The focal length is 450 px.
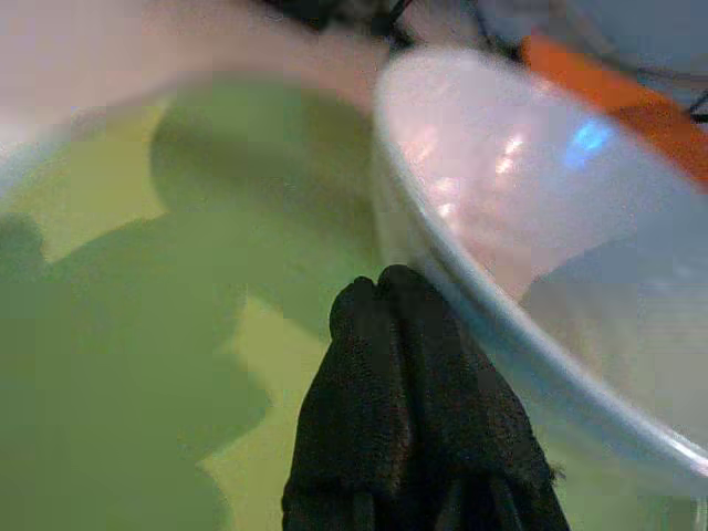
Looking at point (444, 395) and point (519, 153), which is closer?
point (444, 395)

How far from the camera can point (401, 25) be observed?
369 millimetres

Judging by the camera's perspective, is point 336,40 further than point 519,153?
Yes

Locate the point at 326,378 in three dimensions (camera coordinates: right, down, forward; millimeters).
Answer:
(-4, 16, 65)

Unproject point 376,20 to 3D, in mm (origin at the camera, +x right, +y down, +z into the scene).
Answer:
(17, -201, 362)

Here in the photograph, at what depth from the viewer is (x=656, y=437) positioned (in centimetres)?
6.7

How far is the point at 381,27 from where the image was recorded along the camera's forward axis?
363mm

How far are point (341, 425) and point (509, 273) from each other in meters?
0.117

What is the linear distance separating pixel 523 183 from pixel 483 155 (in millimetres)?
19

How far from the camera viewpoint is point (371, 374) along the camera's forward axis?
63mm

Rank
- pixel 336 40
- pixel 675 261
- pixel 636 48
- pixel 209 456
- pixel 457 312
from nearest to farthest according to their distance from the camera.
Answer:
pixel 457 312 < pixel 209 456 < pixel 675 261 < pixel 336 40 < pixel 636 48

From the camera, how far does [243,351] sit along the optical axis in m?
0.124

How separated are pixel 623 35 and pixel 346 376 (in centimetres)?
49.1

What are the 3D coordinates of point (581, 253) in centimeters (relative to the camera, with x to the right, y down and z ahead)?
(8.1, -0.5, 16.1)

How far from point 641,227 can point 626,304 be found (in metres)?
0.029

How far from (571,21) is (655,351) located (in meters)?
0.417

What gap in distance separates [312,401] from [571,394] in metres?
0.041

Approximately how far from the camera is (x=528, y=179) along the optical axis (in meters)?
0.158

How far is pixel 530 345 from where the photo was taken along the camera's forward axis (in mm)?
74

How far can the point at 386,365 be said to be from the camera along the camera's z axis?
0.210ft

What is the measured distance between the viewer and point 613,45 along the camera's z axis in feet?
1.384

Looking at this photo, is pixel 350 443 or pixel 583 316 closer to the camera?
pixel 350 443

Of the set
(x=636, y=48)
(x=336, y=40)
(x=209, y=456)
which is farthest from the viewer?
(x=636, y=48)
